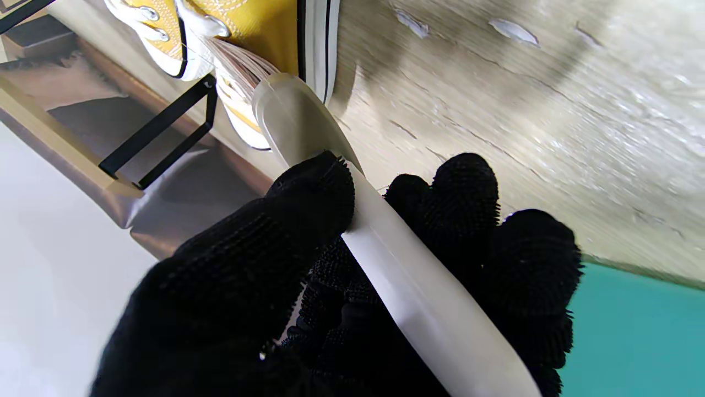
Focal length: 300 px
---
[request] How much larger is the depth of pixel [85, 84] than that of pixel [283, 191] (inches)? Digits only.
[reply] 19.6
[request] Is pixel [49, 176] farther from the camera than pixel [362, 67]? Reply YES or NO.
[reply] YES
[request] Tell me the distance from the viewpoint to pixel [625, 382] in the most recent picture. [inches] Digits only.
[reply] 5.1
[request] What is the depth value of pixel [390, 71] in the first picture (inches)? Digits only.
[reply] 6.5
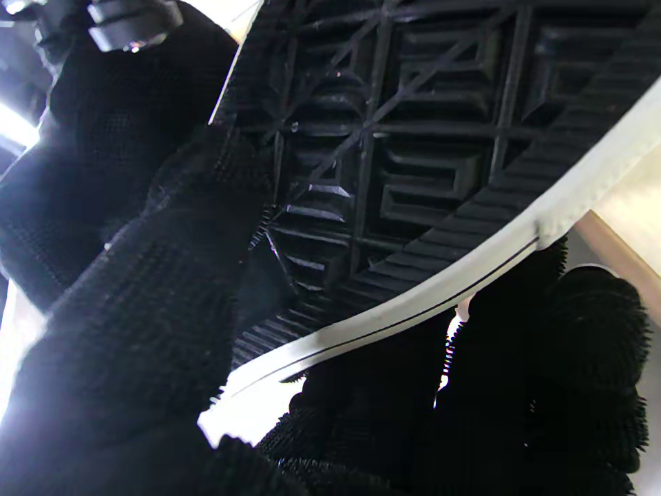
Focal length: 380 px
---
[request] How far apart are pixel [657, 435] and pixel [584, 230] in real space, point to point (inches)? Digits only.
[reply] 9.3
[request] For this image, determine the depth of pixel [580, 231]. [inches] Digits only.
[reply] 17.9
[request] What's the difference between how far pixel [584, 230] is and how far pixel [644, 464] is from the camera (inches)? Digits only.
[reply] 4.7
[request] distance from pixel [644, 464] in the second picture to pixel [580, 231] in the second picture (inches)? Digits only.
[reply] 10.3
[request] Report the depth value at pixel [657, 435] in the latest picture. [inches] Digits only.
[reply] 13.3
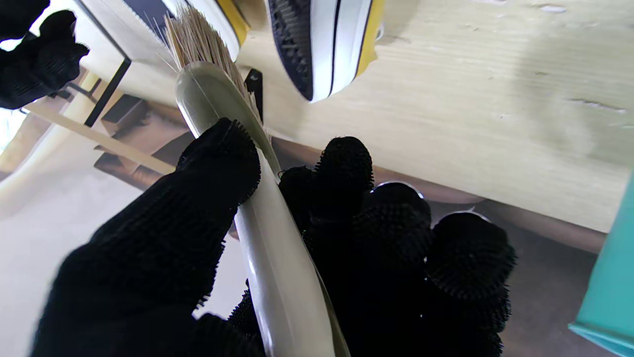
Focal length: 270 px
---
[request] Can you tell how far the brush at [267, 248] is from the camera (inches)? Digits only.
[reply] 3.3
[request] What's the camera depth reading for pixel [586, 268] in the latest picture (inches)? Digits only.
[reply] 13.2
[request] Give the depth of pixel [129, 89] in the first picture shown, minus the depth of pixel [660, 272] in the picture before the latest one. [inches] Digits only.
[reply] 8.8
